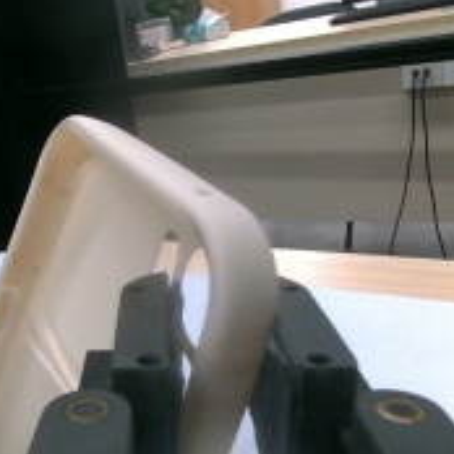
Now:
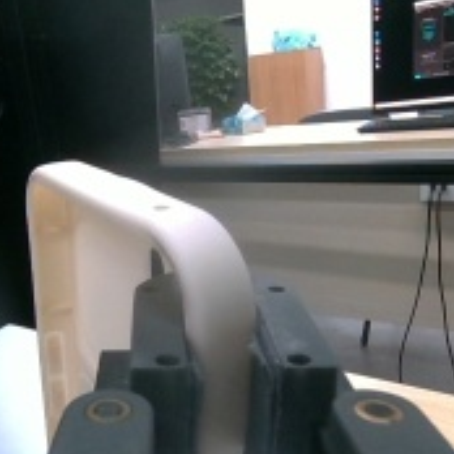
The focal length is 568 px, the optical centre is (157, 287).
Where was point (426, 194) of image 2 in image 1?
[408, 81]
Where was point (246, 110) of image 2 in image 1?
[208, 16]
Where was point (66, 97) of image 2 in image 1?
[16, 14]
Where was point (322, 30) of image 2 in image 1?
out of view
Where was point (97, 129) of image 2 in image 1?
[55, 45]
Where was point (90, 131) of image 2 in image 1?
[47, 49]
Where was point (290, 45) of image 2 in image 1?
out of view
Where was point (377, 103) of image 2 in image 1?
out of view
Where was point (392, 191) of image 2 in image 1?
[372, 83]
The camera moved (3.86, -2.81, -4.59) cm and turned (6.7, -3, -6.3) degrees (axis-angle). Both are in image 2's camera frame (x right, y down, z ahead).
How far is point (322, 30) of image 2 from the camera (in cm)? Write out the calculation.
In image 1: out of view, so can't triangulate
Estimated depth: about 423.9 cm
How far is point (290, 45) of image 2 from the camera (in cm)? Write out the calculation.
In image 1: out of view, so can't triangulate
Estimated depth: about 442.5 cm
